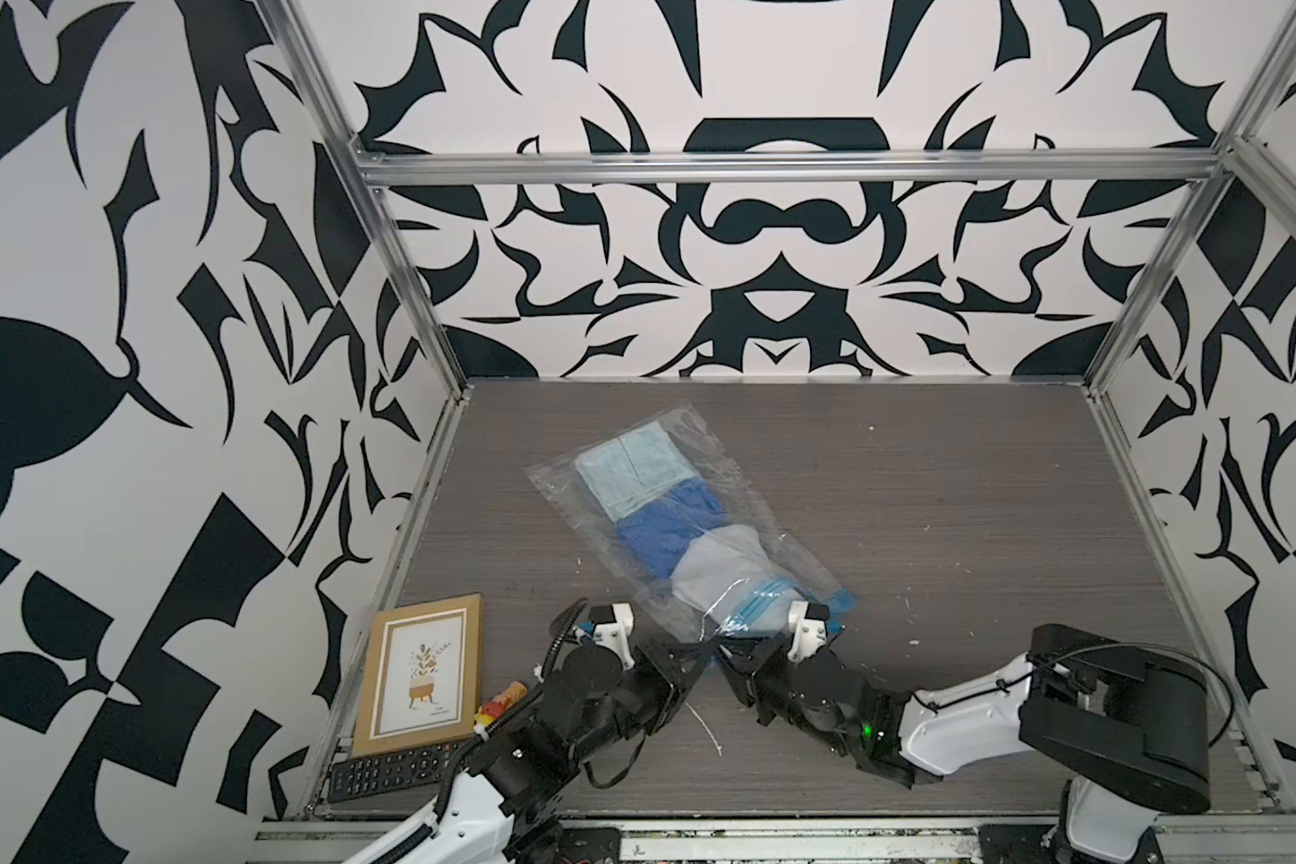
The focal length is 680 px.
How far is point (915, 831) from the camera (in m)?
0.787
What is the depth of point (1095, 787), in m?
0.481
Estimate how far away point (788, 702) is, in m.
0.722
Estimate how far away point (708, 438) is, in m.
1.127
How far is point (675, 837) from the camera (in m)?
0.784
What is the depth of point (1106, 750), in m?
0.461
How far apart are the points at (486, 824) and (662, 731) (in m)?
0.227
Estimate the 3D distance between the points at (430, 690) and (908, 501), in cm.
72.7
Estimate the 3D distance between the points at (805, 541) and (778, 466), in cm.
15.7
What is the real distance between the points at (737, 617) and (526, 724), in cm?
27.2
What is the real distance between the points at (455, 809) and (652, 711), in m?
0.216
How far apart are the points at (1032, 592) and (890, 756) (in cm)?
44.4
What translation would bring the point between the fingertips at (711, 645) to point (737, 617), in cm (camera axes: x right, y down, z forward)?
3.1, -3.3, 0.8
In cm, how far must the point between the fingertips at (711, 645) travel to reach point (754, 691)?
10.5
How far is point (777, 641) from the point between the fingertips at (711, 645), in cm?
10.9
